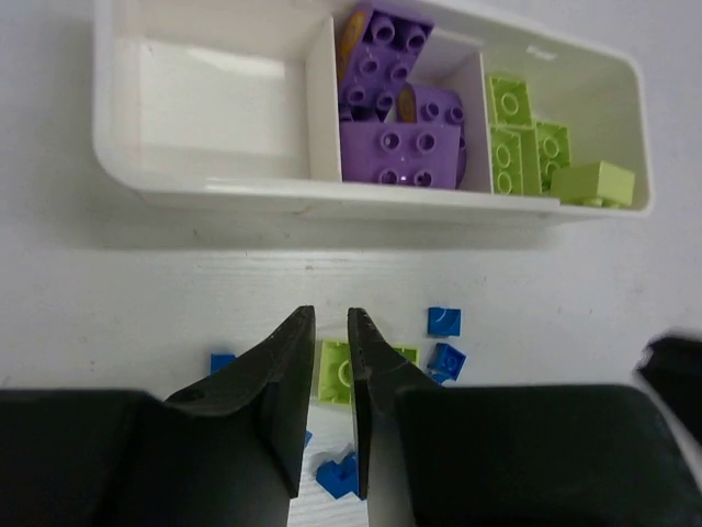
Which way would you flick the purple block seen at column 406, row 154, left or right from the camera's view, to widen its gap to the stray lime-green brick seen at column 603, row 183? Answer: Left
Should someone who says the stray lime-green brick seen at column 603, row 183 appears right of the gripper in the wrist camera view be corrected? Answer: No
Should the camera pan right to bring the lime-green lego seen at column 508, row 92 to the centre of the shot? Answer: Yes
